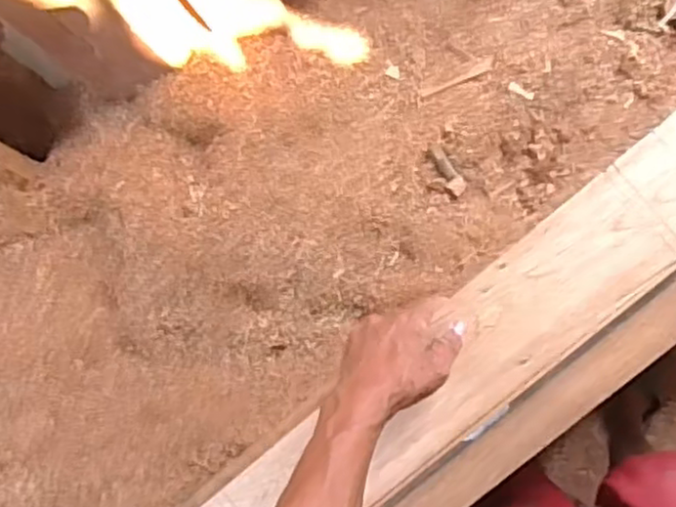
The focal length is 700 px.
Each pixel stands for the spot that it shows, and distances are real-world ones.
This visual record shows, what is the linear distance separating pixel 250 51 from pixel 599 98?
48.5 cm

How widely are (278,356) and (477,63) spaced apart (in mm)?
481

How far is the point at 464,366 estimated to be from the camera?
63.9cm

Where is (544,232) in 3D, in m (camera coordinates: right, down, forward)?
(0.193, -0.018, 0.627)

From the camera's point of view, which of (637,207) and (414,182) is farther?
(414,182)

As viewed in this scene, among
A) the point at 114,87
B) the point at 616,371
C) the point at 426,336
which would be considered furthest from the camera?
the point at 114,87

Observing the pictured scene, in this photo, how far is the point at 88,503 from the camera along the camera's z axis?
88.8 centimetres

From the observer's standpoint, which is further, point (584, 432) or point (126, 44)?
point (584, 432)

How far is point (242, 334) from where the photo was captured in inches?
36.76

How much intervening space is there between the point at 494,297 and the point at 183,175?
492 mm

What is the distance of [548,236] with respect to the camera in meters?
0.63

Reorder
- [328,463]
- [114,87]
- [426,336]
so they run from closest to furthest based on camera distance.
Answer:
1. [328,463]
2. [426,336]
3. [114,87]

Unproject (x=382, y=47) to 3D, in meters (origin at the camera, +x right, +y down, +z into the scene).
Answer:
(0.067, -0.286, 0.988)

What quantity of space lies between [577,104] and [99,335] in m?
0.71

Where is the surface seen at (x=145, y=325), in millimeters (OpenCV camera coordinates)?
(-236, 93, 901)

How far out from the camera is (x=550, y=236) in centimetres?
62.6

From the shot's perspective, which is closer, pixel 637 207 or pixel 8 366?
pixel 637 207

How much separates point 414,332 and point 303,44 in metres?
0.54

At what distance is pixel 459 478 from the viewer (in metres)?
0.58

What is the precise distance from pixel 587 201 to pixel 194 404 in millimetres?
563

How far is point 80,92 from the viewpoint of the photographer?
1066mm

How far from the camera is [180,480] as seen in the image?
898mm

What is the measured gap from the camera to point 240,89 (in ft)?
3.14
